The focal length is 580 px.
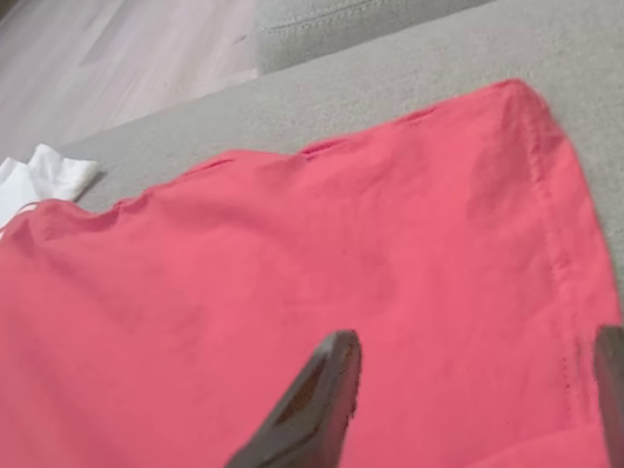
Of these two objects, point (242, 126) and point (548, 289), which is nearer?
point (548, 289)

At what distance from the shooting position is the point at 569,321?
0.147 metres

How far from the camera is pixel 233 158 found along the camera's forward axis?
26.6 cm

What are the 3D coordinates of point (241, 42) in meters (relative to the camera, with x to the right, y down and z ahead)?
(-0.145, -0.423, 1.425)

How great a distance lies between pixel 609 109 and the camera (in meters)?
0.197

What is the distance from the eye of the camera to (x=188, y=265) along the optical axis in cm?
24.2

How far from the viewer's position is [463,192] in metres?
0.192

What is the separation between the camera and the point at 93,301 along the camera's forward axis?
0.259m

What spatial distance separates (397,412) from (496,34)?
20.0 cm

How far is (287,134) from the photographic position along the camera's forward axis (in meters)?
0.296

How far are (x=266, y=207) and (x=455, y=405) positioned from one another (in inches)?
4.48

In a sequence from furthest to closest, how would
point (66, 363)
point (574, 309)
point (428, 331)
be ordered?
point (66, 363) → point (428, 331) → point (574, 309)

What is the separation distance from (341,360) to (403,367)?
71 mm

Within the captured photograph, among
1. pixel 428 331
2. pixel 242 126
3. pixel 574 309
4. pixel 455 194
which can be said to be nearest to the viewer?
pixel 574 309

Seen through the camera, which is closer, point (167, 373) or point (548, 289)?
point (548, 289)

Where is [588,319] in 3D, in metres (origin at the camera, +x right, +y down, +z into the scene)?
(0.074, 0.022, 0.144)

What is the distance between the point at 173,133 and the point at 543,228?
9.94 inches

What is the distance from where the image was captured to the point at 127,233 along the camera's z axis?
276mm

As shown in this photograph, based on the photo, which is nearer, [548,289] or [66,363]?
[548,289]

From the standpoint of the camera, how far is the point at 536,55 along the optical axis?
0.245 metres

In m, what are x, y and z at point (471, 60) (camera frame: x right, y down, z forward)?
(0.073, -0.081, 0.268)

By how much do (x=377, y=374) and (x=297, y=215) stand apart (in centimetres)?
7.6

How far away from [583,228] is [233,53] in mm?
1327
